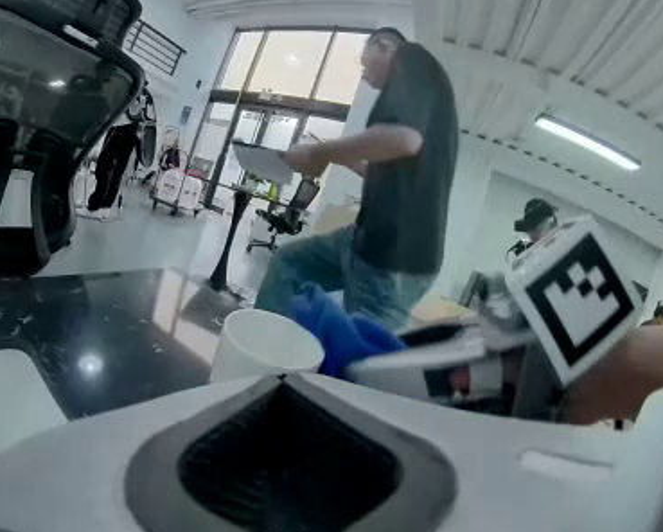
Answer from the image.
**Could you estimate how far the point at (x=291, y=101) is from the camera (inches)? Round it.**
Approx. 174 inches

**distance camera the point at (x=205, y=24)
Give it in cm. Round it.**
Approx. 407 centimeters

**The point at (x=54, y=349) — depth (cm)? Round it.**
Approx. 16 centimeters

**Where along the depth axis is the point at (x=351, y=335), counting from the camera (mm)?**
Approx. 201 millimeters

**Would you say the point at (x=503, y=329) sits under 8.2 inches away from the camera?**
Yes

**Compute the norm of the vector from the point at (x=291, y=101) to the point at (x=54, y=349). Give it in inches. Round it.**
Approx. 208 inches

